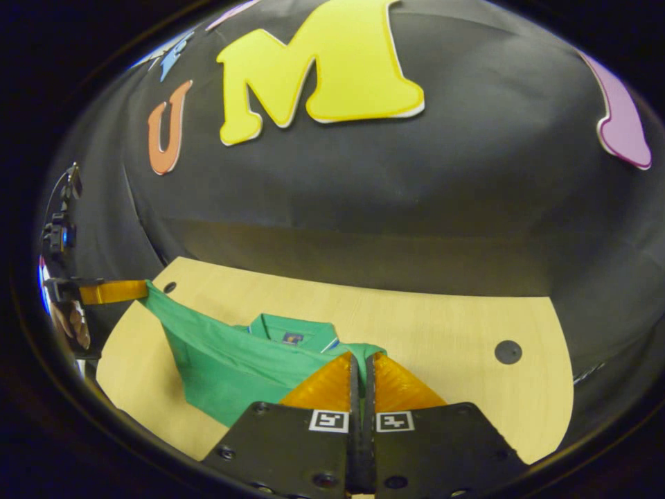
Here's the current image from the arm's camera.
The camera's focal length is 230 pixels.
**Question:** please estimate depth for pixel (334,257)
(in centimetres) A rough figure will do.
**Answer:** 39

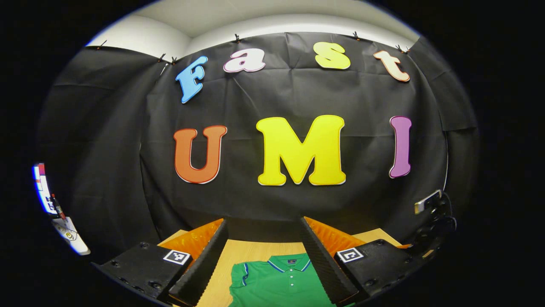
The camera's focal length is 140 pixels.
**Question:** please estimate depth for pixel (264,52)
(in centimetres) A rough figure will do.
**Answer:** 53

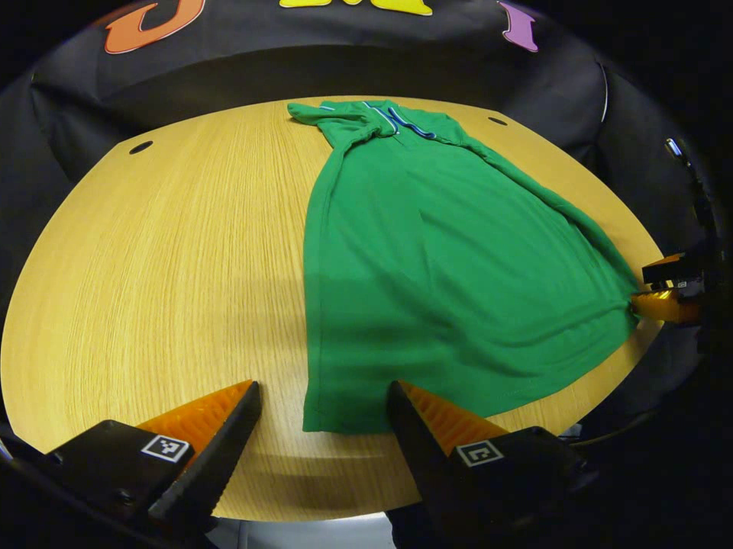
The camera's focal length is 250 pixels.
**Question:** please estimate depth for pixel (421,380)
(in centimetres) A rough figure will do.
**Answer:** 14

